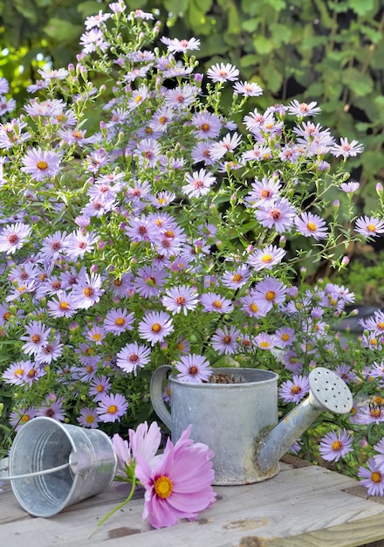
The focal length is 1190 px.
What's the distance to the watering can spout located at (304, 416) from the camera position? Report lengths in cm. Roughly 112.0 centimeters.
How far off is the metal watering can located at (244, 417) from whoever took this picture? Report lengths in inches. Roughly 45.3 inches.
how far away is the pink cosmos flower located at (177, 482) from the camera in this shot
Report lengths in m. Roughly 1.094 meters.
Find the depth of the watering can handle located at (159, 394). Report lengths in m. Roughly 1.228 meters.
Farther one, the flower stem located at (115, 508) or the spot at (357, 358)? The spot at (357, 358).
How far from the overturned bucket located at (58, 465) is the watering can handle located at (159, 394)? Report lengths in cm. Roughly 13.2 centimeters.
